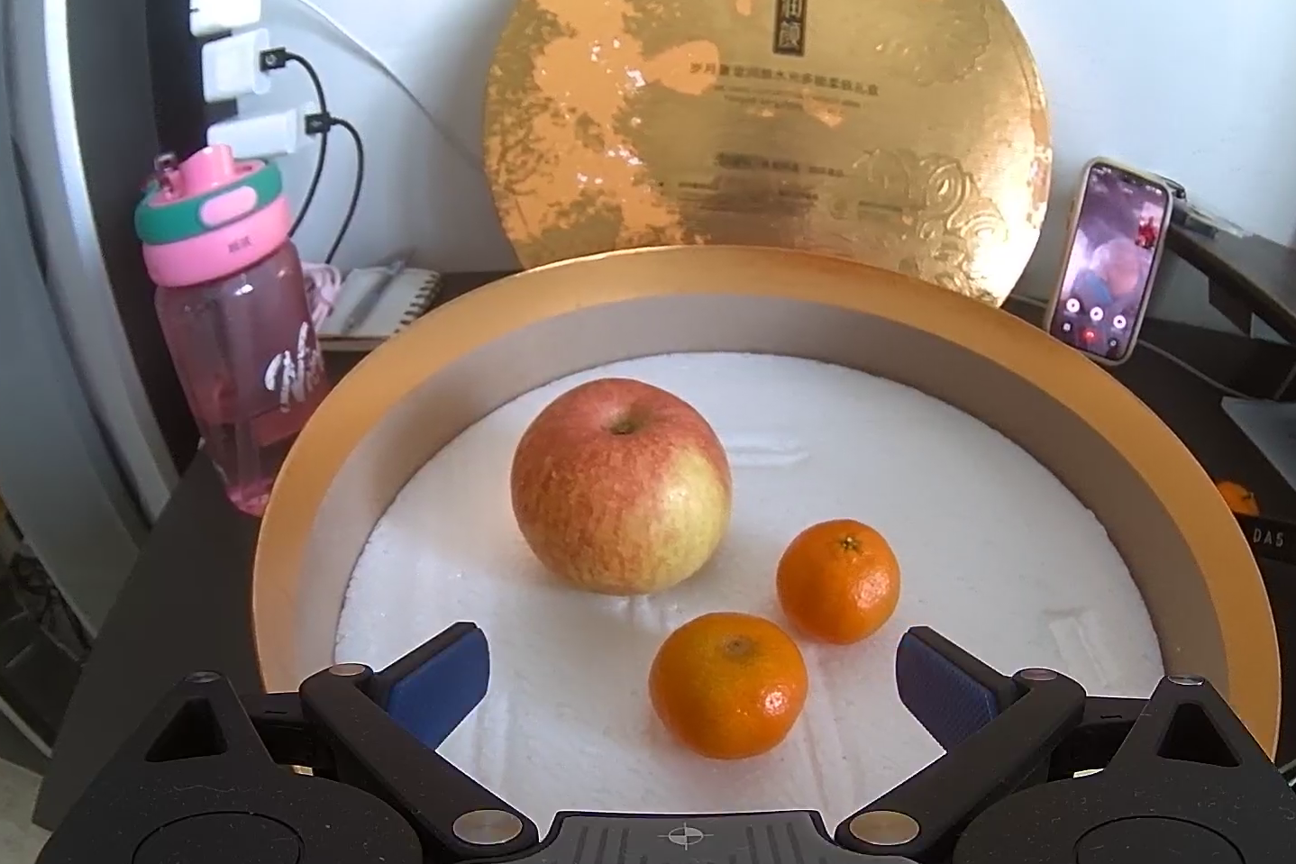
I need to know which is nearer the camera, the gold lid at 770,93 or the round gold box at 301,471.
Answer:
the round gold box
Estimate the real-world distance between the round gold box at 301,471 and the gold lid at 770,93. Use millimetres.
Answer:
327 millimetres
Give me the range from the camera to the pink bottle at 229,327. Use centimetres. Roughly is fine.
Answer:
23 centimetres
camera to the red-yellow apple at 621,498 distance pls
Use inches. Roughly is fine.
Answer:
8 inches
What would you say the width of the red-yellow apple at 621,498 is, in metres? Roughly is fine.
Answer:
0.08 metres
